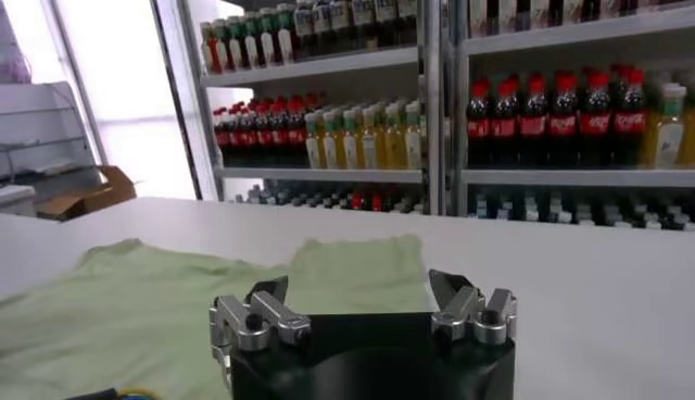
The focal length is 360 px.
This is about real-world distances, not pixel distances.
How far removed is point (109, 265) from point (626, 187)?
1301 millimetres

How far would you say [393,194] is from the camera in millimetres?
1300

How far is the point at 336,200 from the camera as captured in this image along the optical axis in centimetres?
138.4

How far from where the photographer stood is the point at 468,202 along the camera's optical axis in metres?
1.173

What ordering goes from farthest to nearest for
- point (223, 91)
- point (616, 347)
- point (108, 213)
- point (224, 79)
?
point (223, 91)
point (224, 79)
point (108, 213)
point (616, 347)

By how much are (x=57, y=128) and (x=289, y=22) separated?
2.531 m

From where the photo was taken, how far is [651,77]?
3.267 feet

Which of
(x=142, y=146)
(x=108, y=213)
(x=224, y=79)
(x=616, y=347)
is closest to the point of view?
(x=616, y=347)

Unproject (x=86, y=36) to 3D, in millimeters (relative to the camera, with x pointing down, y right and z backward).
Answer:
(-1110, -1784, -2372)

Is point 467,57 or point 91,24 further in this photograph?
point 91,24

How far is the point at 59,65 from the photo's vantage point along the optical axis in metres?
2.573

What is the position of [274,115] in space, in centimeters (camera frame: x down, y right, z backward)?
(-30.9, -27.8, -128.3)

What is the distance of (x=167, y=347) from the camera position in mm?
335

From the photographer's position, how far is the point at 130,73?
2330 millimetres

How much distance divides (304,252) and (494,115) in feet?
2.397

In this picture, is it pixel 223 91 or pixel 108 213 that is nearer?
pixel 108 213

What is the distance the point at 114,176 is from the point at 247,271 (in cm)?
271.0

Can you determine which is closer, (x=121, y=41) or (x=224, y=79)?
(x=224, y=79)

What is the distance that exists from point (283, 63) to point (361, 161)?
43.5cm

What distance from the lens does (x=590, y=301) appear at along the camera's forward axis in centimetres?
34.5

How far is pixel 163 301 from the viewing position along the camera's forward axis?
1.362 feet

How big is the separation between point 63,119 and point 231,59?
2234 mm

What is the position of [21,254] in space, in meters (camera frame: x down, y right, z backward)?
(0.092, -0.569, -0.608)
